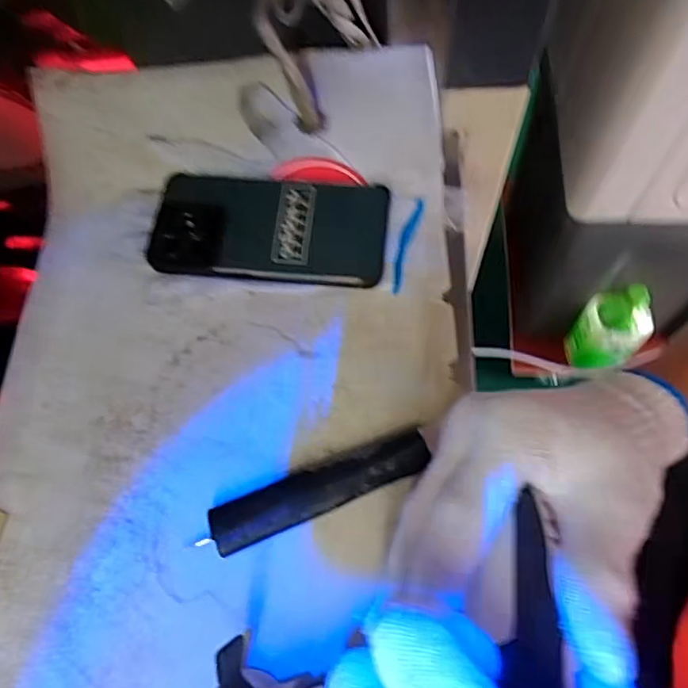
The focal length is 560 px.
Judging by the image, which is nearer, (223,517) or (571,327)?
(223,517)

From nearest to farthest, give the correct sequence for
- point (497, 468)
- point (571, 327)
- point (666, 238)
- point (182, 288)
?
point (497, 468) < point (182, 288) < point (666, 238) < point (571, 327)

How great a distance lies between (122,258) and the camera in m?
0.397

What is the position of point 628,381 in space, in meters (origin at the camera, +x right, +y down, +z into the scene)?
(0.146, 0.019, 0.286)

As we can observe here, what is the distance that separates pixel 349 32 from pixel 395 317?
0.176 meters

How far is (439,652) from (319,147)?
0.335 meters

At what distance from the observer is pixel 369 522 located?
0.321 meters

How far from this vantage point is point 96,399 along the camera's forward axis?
1.181ft

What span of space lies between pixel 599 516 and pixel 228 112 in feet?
1.173

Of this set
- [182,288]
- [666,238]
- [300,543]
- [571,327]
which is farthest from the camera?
[571,327]

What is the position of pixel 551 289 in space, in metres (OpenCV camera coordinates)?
(0.329, -0.086, 0.888)

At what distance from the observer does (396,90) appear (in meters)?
0.370

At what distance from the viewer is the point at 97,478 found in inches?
13.38

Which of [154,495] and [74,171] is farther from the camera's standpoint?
[74,171]

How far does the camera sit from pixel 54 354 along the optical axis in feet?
1.213

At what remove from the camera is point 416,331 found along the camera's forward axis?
373 millimetres

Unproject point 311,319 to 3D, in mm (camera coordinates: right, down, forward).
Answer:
(-22, -16, 381)

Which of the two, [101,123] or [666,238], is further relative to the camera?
[666,238]

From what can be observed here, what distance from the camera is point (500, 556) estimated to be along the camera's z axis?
0.226 metres

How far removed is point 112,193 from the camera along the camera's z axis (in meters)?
0.418

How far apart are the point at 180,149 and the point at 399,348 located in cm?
22.1

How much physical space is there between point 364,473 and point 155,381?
5.91 inches

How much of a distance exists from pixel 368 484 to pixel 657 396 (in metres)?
0.158
